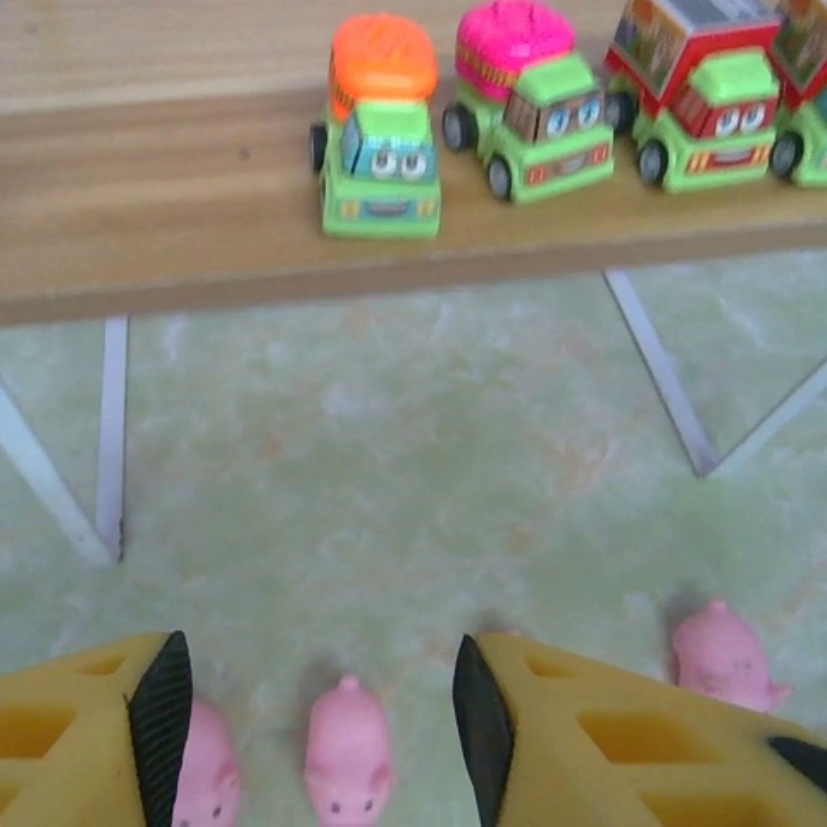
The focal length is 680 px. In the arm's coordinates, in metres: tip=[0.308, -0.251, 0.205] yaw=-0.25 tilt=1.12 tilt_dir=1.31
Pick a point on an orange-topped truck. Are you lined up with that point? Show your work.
Orange-topped truck: pixel (381, 124)
Where the gripper would land, going straight down: (310, 776)
Error right in the picture: about 0.012 m
Error up in the picture: about 0.116 m
Picture right, in the arm's axes = (cos(yaw), sin(yaw)) = (cos(-0.25), sin(-0.25)) = (0.969, -0.247)
Picture up, in the arm's axes = (-sin(yaw), cos(yaw)) = (0.247, 0.969)
Move = error right * picture right + error up * picture up = 0.012 * (0.969, -0.247) + 0.116 * (0.247, 0.969) = (0.040, 0.109) m
Target = tip + move = (0.308, -0.251) + (0.040, 0.109) = (0.348, -0.142) m
Length of the move = sqrt(0.040^2 + 0.109^2) = 0.116 m
Lined up (within 0.02 m)? 0.116 >= 0.02, so no
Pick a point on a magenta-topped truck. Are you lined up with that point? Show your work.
Magenta-topped truck: pixel (524, 95)
Where the gripper would land, going straight down: (310, 776)
Error right in the picture: about 0.047 m
Error up in the picture: about 0.130 m
Picture right, in the arm's axes = (cos(yaw), sin(yaw)) = (cos(-0.25), sin(-0.25)) = (0.969, -0.247)
Picture up, in the arm's axes = (-sin(yaw), cos(yaw)) = (0.247, 0.969)
Move = error right * picture right + error up * picture up = 0.047 * (0.969, -0.247) + 0.130 * (0.247, 0.969) = (0.078, 0.114) m
Target = tip + move = (0.308, -0.251) + (0.078, 0.114) = (0.386, -0.137) m
Length of the move = sqrt(0.078^2 + 0.114^2) = 0.138 m
Lined up (within 0.02 m)? 0.138 >= 0.02, so no
